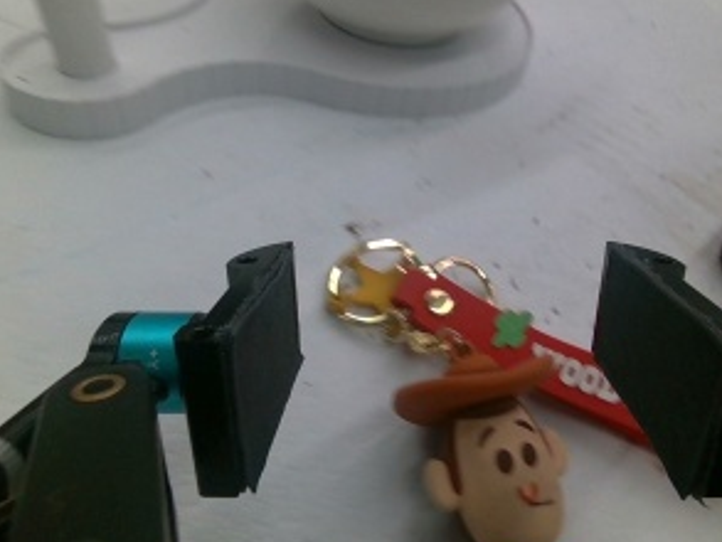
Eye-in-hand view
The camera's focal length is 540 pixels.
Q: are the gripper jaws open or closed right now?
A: open
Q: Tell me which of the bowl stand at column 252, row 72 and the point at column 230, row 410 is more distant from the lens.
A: the bowl stand at column 252, row 72
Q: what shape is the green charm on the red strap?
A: four-leaf clover
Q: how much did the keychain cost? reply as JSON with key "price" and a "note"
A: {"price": null, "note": "can't tell the price from the photo"}
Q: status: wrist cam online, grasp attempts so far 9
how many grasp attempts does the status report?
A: 9 attempts
